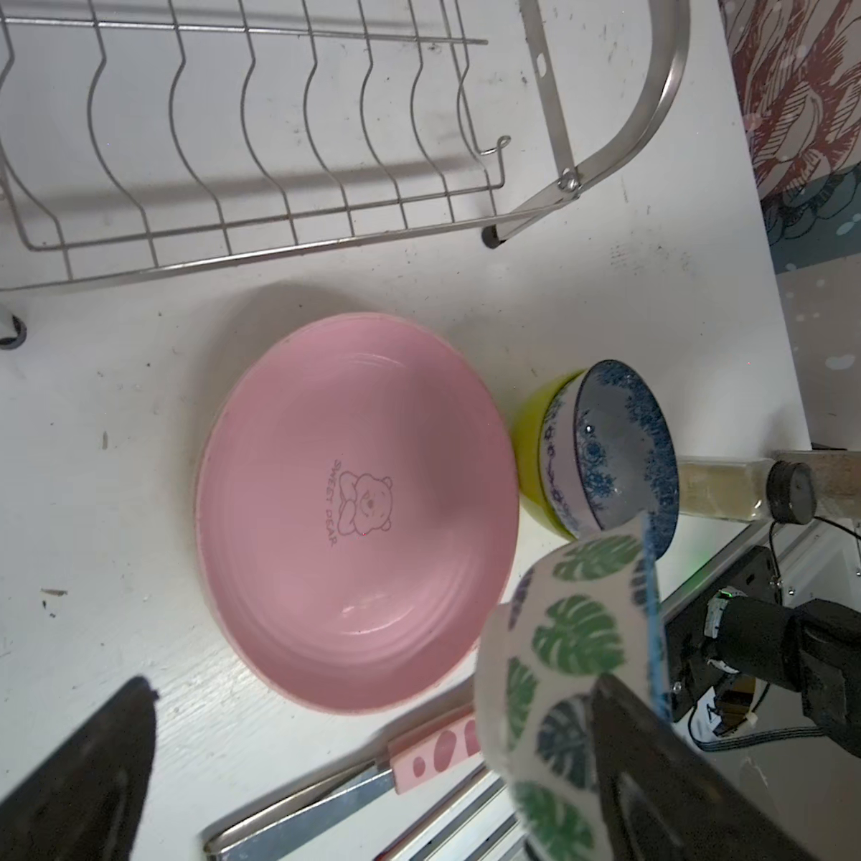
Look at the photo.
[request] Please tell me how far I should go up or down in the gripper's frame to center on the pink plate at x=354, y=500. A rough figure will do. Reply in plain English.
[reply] The TCP, moving up or down in the gripper frame to center on the pink plate at x=354, y=500, needs to go 8 centimeters down.
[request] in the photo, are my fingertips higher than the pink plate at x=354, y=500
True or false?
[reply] False.
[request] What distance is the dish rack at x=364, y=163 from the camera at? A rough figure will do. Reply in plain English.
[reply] The dish rack at x=364, y=163 sits 32 centimeters from the camera.
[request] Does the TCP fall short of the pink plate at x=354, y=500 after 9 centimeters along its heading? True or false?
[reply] True.
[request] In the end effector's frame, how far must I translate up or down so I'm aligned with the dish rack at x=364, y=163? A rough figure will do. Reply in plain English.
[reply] The up/down offset of the dish rack at x=364, y=163 from the tool axis, in the tool frame, is 9 centimeters up.
